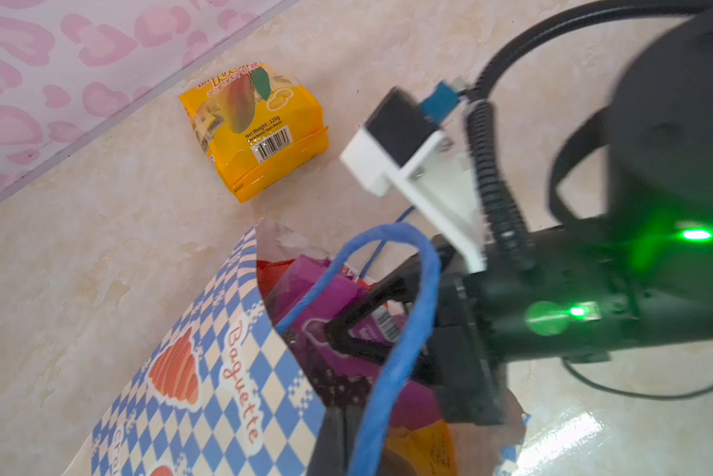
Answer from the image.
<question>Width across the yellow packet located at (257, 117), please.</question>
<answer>132 millimeters</answer>
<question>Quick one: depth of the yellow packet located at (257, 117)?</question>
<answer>379 millimeters</answer>
